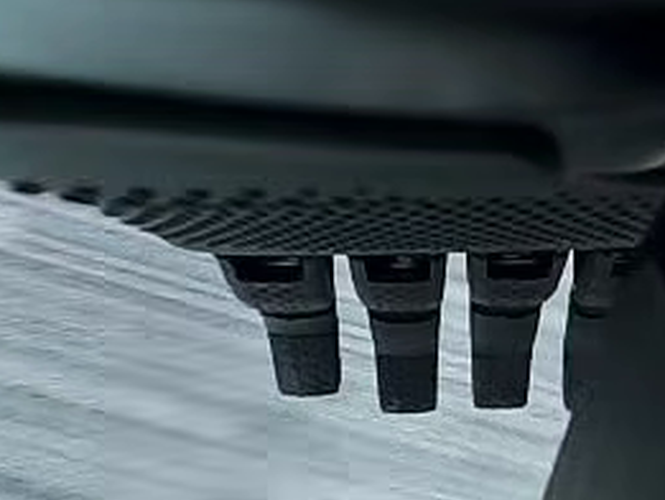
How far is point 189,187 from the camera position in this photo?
7.7 centimetres

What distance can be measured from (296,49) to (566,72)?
0.065 ft

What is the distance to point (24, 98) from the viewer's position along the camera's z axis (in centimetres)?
6.7

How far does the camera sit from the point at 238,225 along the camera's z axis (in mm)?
95

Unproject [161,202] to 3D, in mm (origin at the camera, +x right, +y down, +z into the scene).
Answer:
(-17, -4, 84)

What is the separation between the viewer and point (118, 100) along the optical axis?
0.216 ft

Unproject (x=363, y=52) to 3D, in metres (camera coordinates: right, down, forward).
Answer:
(0.002, -0.014, 0.059)

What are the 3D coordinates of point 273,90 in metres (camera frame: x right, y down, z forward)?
(-0.004, -0.012, 0.063)

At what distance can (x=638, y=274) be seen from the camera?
0.216 feet

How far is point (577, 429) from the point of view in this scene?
7.4cm

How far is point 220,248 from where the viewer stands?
0.105m

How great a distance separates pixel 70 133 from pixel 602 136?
0.143 ft

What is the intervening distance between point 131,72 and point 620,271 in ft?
0.269

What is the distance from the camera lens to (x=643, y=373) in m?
0.063

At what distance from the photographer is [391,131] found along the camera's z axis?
0.212 feet
